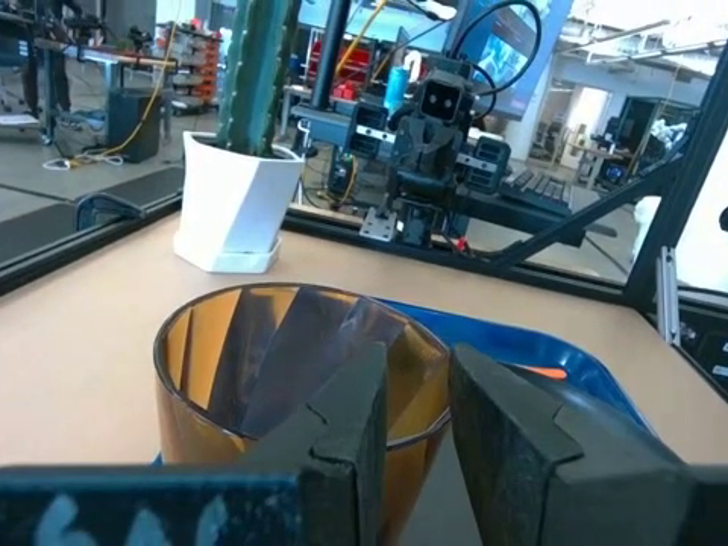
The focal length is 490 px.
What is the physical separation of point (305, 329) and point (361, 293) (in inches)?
16.62

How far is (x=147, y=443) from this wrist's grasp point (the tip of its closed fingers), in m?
0.288

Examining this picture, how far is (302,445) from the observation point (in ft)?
0.205

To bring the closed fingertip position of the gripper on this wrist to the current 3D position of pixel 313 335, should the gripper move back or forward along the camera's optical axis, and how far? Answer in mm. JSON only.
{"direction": "forward", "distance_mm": 70}

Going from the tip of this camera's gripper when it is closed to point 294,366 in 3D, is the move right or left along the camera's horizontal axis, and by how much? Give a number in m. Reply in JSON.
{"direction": "left", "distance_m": 0.037}

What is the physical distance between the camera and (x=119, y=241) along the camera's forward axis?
1.965 ft

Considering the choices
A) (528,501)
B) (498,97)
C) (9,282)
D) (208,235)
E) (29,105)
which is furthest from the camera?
(29,105)

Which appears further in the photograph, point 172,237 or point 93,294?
point 172,237

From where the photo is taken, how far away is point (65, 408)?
1.130 ft

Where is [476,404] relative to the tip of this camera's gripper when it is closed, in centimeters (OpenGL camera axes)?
(0.6, -0.2, 2.9)

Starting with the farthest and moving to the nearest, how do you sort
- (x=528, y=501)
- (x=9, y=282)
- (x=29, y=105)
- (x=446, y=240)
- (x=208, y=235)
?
(x=29, y=105)
(x=446, y=240)
(x=208, y=235)
(x=9, y=282)
(x=528, y=501)

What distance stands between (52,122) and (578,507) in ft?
15.192

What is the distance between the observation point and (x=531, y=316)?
64.4 cm

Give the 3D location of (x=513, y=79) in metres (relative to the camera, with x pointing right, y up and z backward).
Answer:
(0.387, 0.501, -1.265)

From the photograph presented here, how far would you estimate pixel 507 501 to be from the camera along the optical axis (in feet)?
0.226

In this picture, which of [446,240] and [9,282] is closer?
[9,282]

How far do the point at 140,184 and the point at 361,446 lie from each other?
3.741 metres

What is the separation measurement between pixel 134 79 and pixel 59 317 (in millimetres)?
4562

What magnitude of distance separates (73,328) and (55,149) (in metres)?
4.080

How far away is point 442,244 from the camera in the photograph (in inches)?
31.30

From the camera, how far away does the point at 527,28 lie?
1.182 metres

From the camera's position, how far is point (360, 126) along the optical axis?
597mm

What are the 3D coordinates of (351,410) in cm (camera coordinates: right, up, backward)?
(-0.2, -2.0, -7.2)

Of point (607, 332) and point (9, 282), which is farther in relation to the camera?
point (607, 332)

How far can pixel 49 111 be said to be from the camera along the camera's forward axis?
380.4 cm

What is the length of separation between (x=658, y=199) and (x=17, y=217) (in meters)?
2.909

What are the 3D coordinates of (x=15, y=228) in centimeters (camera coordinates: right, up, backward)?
(-172.2, 22.1, -244.8)
